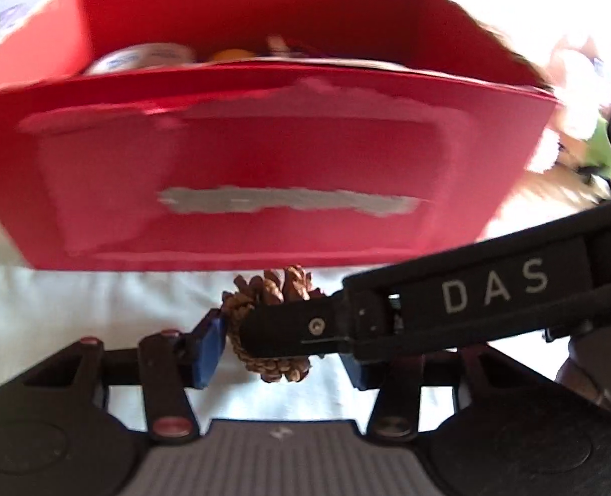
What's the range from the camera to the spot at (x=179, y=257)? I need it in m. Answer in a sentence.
Seen from the camera, the spot at (x=179, y=257) lies at a depth of 0.196 m.
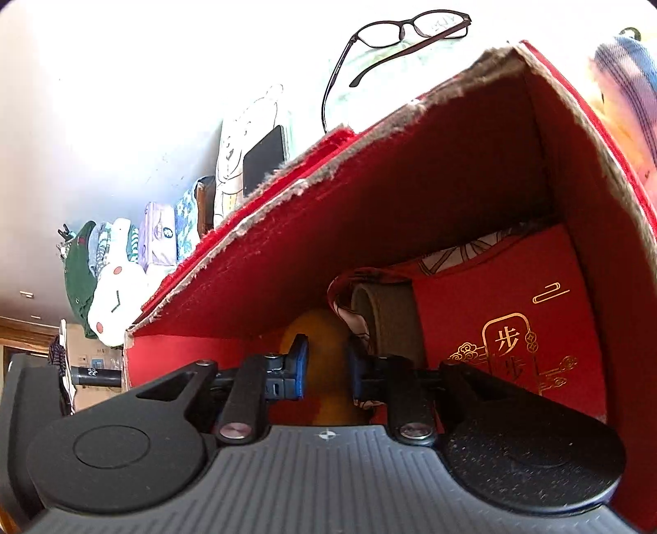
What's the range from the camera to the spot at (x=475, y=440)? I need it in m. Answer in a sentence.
Seen from the camera, the spot at (x=475, y=440) lies at a depth of 0.049 m.
